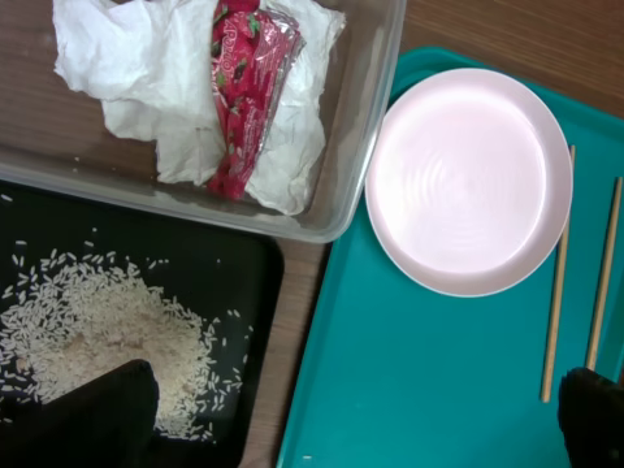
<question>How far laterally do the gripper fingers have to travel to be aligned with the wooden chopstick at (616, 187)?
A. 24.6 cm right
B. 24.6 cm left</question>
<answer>A.</answer>
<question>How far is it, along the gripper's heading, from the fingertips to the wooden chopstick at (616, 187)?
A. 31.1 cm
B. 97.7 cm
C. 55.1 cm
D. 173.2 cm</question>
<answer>A.</answer>
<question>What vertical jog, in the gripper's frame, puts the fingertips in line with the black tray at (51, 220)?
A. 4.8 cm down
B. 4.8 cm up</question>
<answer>A.</answer>
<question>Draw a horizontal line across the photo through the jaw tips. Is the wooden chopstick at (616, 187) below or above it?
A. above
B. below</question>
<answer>A.</answer>
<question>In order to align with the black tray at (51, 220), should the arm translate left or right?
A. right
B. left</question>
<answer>B.</answer>
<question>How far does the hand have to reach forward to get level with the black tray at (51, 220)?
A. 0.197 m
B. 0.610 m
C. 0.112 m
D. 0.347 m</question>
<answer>A.</answer>
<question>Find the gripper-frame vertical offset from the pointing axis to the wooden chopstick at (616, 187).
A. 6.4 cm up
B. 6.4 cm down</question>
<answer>B.</answer>
